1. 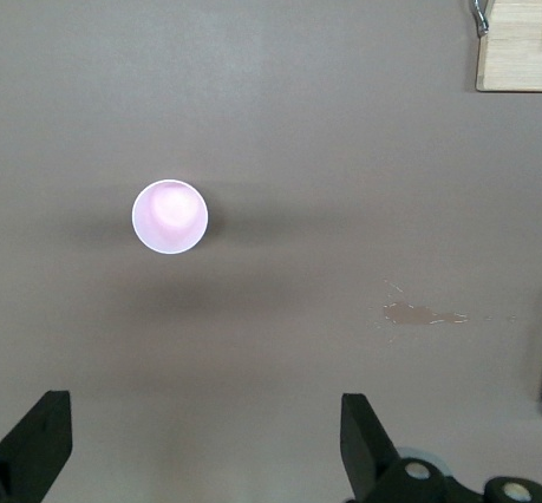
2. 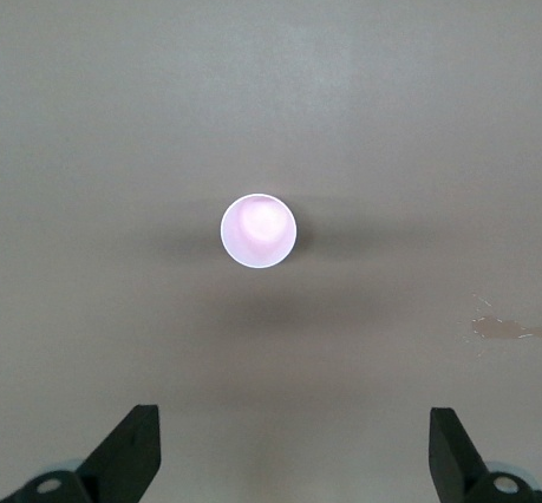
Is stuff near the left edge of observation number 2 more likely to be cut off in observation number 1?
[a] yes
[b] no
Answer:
a
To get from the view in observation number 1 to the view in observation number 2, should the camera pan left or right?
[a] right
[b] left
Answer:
b
